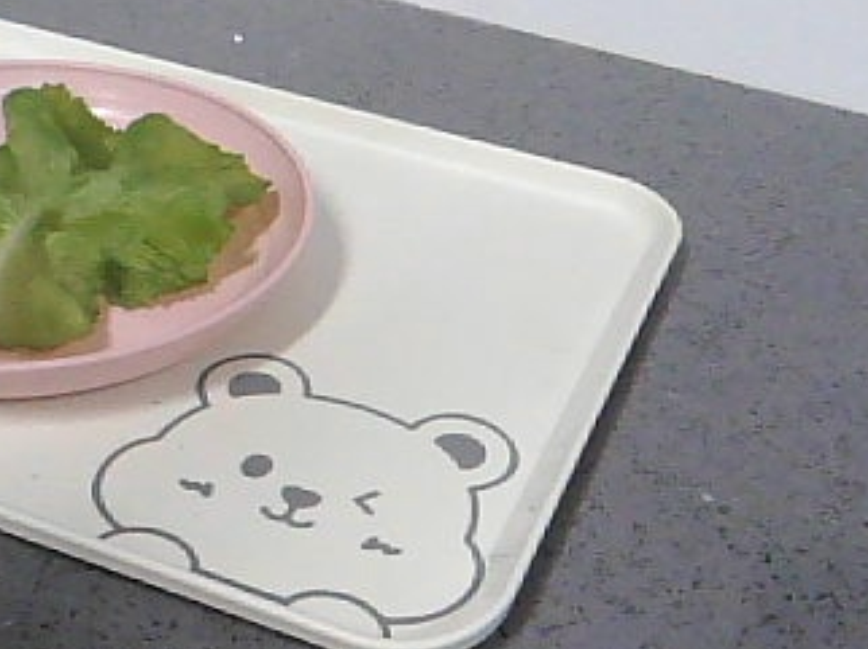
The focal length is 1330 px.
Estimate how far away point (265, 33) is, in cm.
64.2
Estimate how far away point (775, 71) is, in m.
0.630
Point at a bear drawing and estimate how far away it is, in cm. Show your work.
Location: (332, 507)
Endpoints: (138, 441), (476, 544)
Size in pixels = √((476 - 138)² + (544 - 441)²) = 353 px
True size ≈ 10.6 cm
Distance from the camera = focal length × true size / size in pixels = 1330 × 10.6 / 353 = 39.9 cm
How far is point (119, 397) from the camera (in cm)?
41.5
